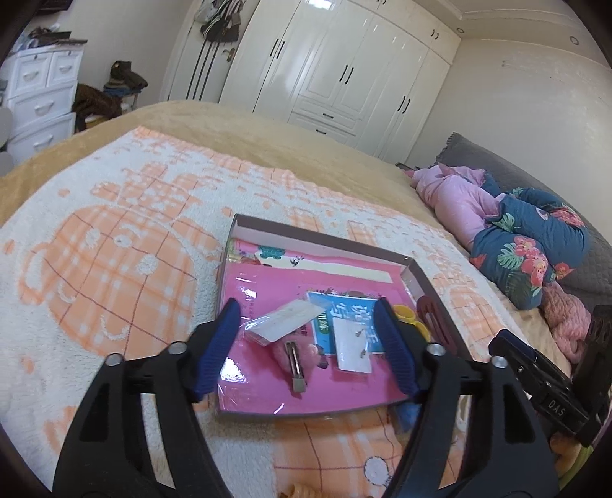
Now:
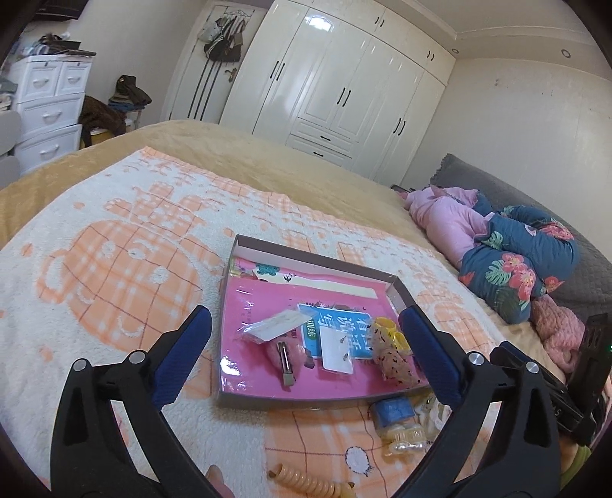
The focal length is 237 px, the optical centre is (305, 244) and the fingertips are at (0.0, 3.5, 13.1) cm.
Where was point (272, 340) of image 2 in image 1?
[279, 340]
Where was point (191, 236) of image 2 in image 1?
[185, 218]
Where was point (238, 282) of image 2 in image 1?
[238, 269]
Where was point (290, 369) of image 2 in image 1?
[301, 373]
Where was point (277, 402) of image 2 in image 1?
[284, 415]
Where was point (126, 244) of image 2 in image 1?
[112, 231]
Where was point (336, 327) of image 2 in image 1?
[350, 318]
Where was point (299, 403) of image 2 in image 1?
[309, 415]
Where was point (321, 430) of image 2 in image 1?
[337, 440]
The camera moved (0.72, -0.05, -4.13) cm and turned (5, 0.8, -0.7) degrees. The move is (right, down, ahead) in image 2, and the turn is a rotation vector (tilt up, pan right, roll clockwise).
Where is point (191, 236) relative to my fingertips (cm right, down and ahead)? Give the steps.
Match in image 1: (185, 218)
Lens distortion: too large to triangulate
Depth ≈ 32.9 cm
Right of the camera ≈ -17.3 cm
Down from the camera ≈ -1.1 cm
From the fingertips = (right, down, depth) − fingertips = (-17.3, -1.1, 32.9) − (0.0, 3.5, 13.1) = (-17.3, -4.6, 19.8) cm
Between the fingers? no
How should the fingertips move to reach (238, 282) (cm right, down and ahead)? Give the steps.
Match in image 1: (238, 269)
Lens distortion: small
Without the rotation = (238, 269) rotated by (-5, -0.8, 0.7) degrees = (233, 289)
Parallax in y = 289 − 282 = 7 px, too small to triangulate
Depth ≈ 29.6 cm
Right of the camera ≈ -8.8 cm
Down from the camera ≈ 5.0 cm
From the fingertips = (right, down, depth) − fingertips = (-8.8, 5.0, 29.6) − (0.0, 3.5, 13.1) = (-8.8, 1.5, 16.5) cm
Between the fingers? no
